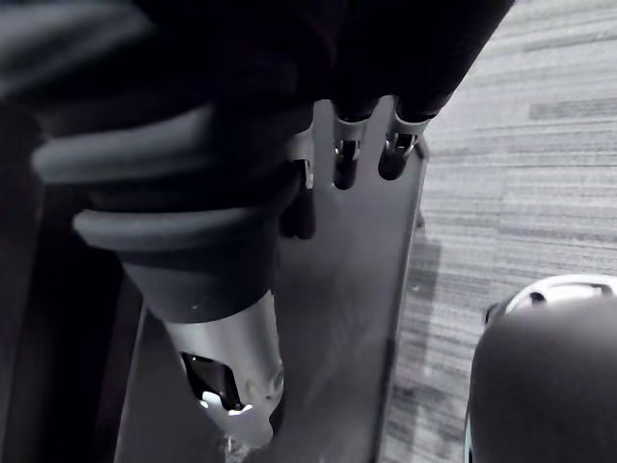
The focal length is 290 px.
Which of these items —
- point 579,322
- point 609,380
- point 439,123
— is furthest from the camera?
point 439,123

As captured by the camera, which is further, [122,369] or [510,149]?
[510,149]

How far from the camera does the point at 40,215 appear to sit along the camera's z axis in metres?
0.07

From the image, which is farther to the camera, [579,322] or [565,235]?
[565,235]

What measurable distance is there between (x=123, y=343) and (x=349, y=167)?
5.30 inches

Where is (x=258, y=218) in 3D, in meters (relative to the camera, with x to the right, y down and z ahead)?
(-0.008, -0.005, 0.057)

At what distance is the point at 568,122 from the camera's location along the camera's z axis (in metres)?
0.54

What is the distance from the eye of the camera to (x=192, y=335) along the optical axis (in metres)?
0.07

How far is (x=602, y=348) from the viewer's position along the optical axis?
0.472 feet

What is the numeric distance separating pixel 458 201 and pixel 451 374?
1.154ft

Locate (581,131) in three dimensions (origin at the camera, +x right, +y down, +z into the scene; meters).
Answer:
(0.515, -0.202, 0.525)

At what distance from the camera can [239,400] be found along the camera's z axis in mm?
75

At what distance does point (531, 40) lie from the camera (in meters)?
0.59

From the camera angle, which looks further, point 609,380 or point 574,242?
point 574,242

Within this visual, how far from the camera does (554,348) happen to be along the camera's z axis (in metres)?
0.16

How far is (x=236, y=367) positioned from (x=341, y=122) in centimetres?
11.1

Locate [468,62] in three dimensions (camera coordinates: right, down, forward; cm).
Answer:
(4.4, -4.7, 7.6)

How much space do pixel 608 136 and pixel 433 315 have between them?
44.7 cm

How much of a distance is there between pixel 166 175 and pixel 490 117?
744 millimetres

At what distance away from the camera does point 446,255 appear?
61.0 cm

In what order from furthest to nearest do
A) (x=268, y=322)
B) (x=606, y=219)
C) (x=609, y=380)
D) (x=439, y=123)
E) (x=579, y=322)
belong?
(x=439, y=123) → (x=606, y=219) → (x=579, y=322) → (x=609, y=380) → (x=268, y=322)

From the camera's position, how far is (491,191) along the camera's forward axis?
0.59 meters

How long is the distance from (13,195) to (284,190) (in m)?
0.06
